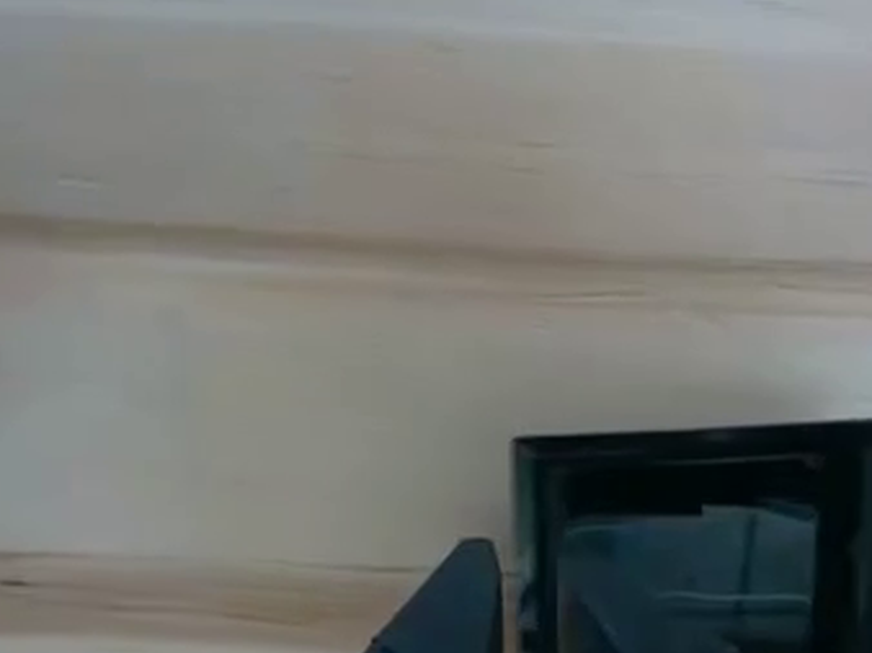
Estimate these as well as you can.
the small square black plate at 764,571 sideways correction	0.04 meters right
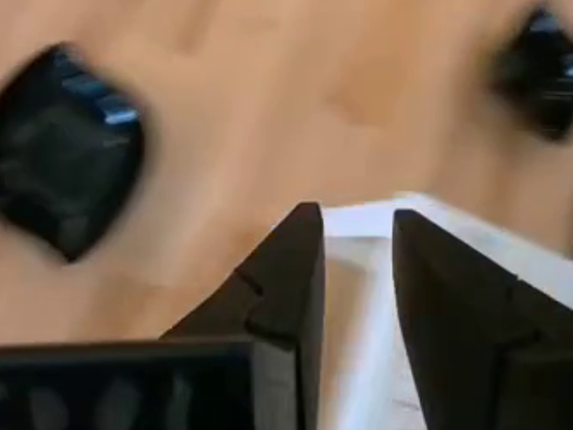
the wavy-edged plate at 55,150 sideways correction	0.14 meters left
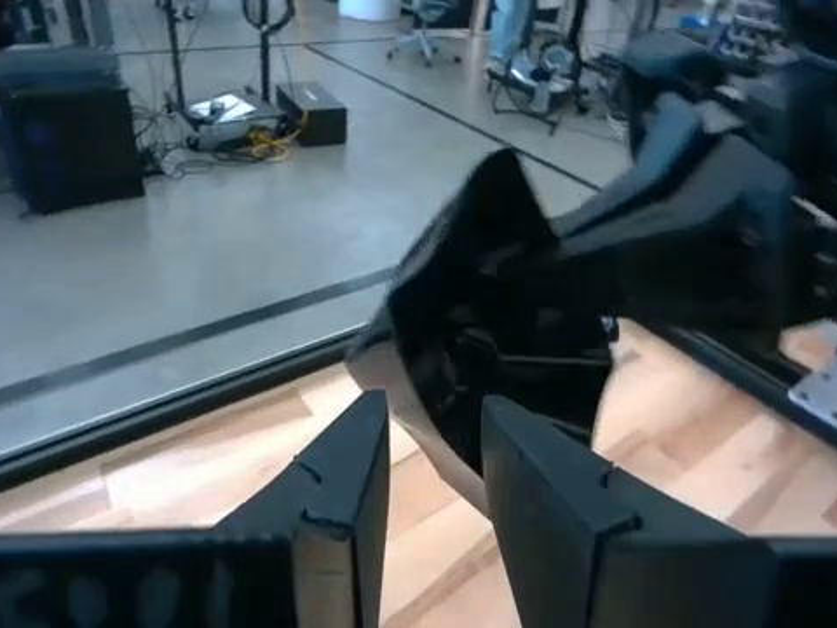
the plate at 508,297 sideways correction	0.03 meters right
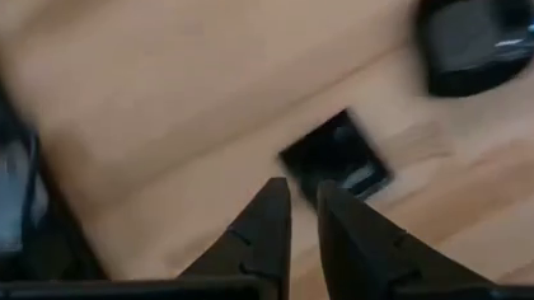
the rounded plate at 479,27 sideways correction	0.14 meters right
